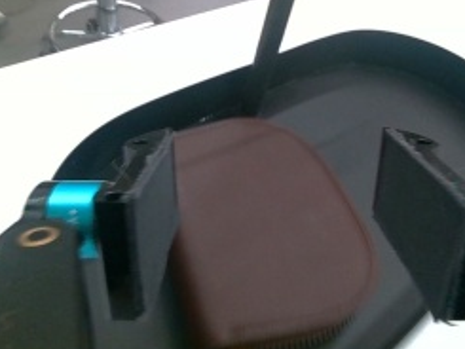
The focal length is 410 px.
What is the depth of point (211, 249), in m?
0.159
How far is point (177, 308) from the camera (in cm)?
17.2
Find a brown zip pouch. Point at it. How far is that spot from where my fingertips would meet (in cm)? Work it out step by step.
Where the fingertips would meet: at (276, 184), depth ~ 11.4 cm
Brown zip pouch: at (272, 253), depth ~ 16.2 cm
Ahead = object depth - fingertip depth = 16.2 - 11.4 = 4.8 cm
Right of the fingertips ~ 0.3 cm
Down from the fingertips ~ 3.0 cm
Straight-line distance = sqrt(ahead**2 + right**2 + down**2) = sqrt(4.8**2 + 0.3**2 + 3.0**2) = 5.7 cm
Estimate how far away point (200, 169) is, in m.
0.185
